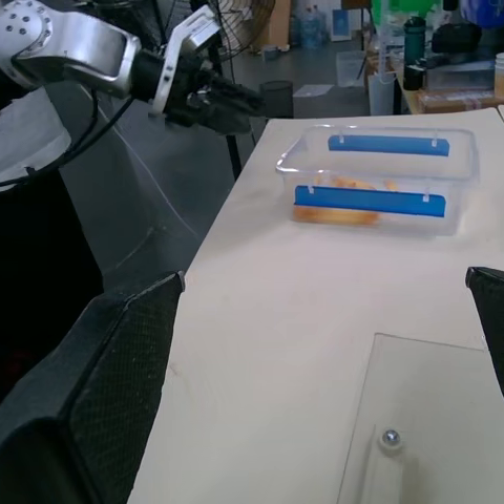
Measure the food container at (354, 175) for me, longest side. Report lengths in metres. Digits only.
0.191
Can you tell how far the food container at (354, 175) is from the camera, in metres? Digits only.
0.408
